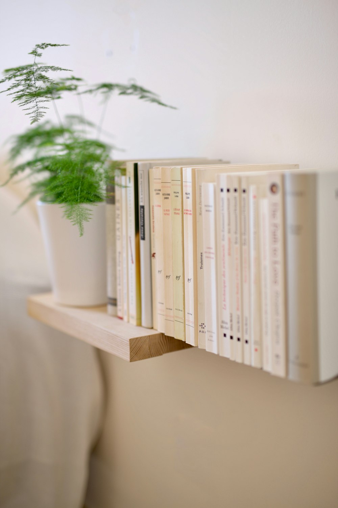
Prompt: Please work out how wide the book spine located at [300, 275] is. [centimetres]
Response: 3 centimeters

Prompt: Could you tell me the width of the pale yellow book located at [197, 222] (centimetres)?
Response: 13 centimeters

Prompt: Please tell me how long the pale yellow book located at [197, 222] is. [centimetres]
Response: 21 centimeters

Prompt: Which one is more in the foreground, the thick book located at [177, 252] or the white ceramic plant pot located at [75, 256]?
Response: the thick book

